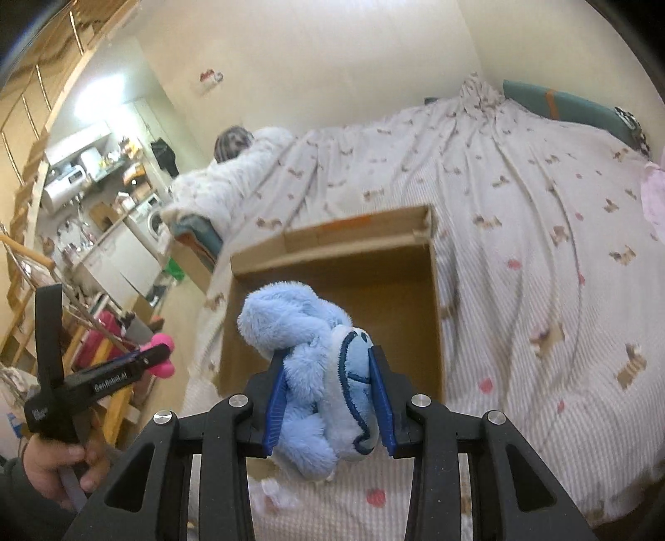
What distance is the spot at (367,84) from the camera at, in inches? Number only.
48.2

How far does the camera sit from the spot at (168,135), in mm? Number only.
2568

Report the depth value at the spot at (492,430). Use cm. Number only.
5.8

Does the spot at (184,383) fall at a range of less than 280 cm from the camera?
Yes.

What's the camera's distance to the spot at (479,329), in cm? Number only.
30.7

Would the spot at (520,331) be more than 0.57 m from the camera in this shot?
No.

